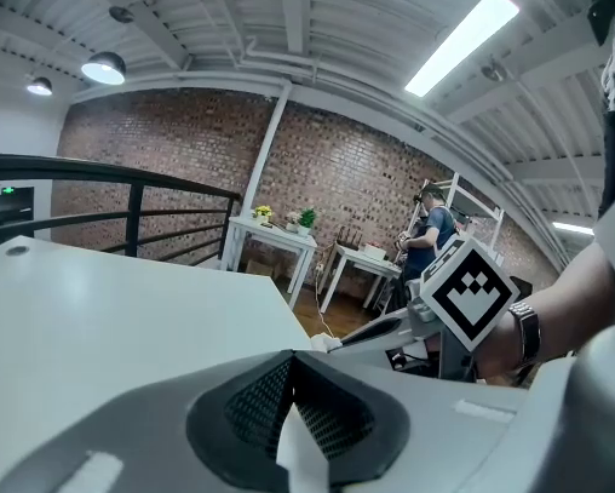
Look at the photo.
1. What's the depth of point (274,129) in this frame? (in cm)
204.5cm
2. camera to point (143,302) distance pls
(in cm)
24.7cm
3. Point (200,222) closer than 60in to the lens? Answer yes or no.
no
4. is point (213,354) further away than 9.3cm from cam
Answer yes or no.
yes
